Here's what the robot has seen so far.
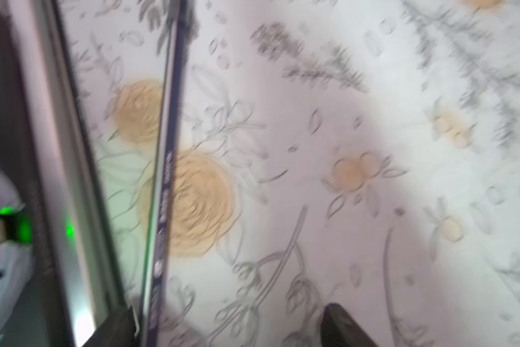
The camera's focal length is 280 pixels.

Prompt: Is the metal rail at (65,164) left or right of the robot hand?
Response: left

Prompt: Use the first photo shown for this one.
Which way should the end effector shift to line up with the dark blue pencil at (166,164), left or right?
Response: left

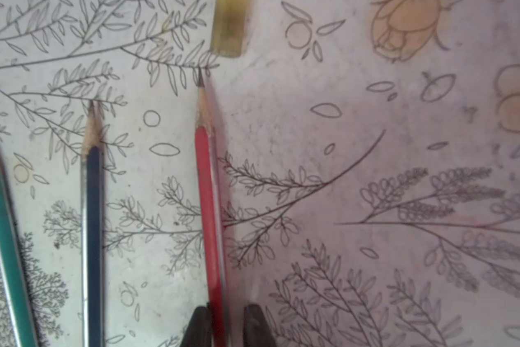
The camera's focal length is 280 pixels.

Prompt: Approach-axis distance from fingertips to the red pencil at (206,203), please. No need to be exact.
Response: 18 millimetres

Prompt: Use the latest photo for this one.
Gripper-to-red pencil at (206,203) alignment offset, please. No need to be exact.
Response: left by 7 millimetres, then up by 35 millimetres

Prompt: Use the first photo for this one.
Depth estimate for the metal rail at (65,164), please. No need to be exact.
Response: 113 millimetres

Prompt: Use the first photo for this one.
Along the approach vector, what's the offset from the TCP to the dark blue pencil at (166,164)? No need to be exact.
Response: 37 millimetres

